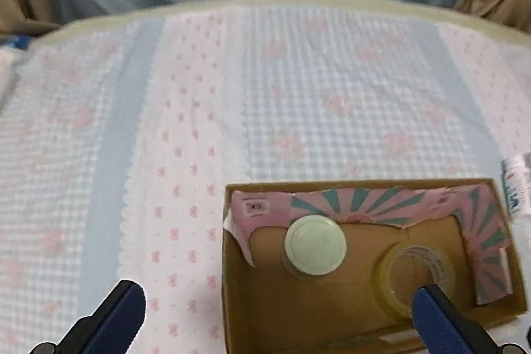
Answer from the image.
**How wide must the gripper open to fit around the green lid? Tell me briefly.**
The real-world width of the green lid is close to 7.0 centimetres.

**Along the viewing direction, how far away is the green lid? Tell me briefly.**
In camera coordinates, the green lid has a depth of 34.9 centimetres.

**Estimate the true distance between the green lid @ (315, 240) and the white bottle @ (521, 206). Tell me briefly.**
A string stretched from the green lid @ (315, 240) to the white bottle @ (521, 206) would measure 34.0 centimetres.

